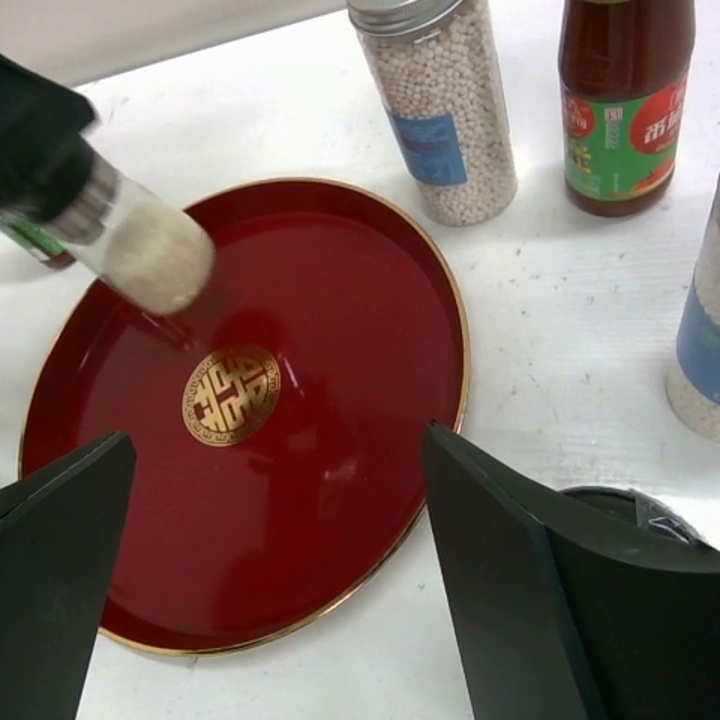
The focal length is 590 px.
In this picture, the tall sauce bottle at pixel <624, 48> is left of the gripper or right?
Right for the tall sauce bottle at pixel <624, 48>.
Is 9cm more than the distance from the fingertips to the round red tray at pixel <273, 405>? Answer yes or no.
no
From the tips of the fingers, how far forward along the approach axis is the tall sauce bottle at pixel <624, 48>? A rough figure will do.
That'd be 17cm.
